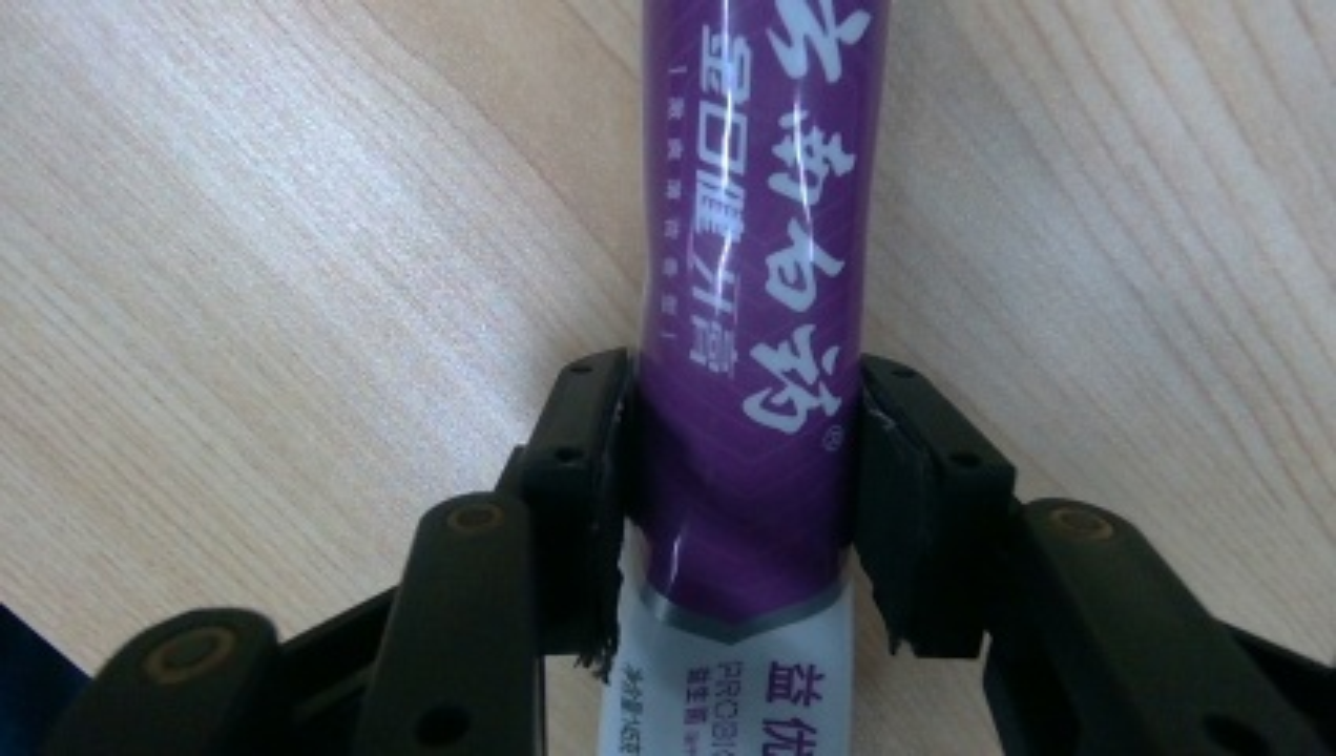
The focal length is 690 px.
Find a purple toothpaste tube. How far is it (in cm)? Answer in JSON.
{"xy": [764, 67], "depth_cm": 6.3}
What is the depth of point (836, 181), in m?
0.067
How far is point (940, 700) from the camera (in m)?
0.119
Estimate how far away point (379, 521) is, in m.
0.112
